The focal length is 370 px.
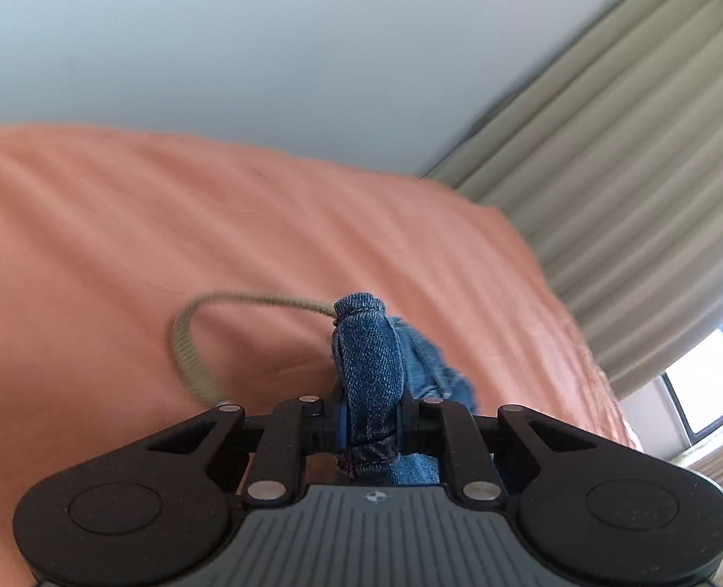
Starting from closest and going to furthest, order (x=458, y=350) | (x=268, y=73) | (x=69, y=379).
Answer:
(x=69, y=379) → (x=458, y=350) → (x=268, y=73)

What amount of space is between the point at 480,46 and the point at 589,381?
1.097 m

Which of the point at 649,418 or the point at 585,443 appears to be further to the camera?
the point at 649,418

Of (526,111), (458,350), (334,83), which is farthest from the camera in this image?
(526,111)

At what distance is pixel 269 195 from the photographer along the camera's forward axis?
0.935 feet

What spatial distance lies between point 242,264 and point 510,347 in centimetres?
35.8

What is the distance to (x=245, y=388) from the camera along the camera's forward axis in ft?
0.592

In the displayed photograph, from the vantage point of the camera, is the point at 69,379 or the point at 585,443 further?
the point at 69,379

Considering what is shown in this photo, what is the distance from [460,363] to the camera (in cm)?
33.5

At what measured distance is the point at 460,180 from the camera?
1.599 meters

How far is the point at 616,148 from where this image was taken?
3.873 feet

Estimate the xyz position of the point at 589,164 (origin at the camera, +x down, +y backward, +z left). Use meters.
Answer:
(-0.552, -1.261, -0.959)

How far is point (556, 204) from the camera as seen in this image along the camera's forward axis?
53.83 inches

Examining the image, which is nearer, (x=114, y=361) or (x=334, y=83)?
(x=114, y=361)

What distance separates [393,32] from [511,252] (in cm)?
65.1

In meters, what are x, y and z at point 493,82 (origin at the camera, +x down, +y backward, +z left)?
(-0.867, -1.248, -0.532)

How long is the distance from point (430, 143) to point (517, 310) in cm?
112.9

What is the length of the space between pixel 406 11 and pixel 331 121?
1.330 feet

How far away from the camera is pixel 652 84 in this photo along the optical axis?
1.013 meters

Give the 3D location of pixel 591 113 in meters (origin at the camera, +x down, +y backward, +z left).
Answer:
(-0.784, -1.210, -0.985)

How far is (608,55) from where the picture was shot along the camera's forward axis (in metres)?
1.089

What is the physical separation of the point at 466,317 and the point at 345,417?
31.0 centimetres

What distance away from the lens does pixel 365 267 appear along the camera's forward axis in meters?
0.316
